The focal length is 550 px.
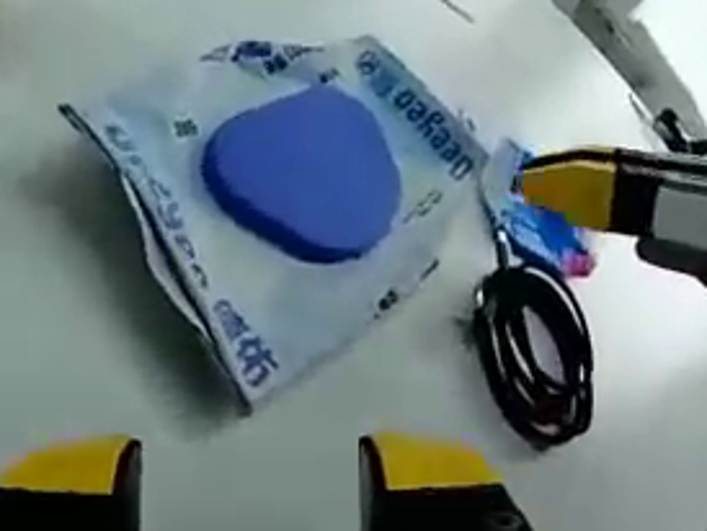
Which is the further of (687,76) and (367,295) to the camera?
(687,76)

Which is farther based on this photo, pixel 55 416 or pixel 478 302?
pixel 478 302

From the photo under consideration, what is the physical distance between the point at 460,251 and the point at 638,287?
1.106 ft

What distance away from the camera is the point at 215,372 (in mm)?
160

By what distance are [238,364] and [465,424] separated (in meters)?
0.123

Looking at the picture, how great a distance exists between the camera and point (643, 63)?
7.875 ft

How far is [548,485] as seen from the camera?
0.257 m

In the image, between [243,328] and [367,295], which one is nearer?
[243,328]

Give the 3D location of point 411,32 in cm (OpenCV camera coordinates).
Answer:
(5.0, -17.9, 39.6)

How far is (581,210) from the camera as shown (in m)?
0.219

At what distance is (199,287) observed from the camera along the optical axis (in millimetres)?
149

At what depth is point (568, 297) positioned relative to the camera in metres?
0.324

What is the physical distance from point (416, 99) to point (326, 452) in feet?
0.630

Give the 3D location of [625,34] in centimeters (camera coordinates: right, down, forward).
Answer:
(152.4, -116.0, 248.1)

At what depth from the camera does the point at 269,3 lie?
0.276 m

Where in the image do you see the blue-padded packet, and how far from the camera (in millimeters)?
(285, 207), 195 millimeters

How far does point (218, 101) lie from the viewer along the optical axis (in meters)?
0.198

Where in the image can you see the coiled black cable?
[540, 351]

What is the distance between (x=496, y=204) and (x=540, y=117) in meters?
0.247
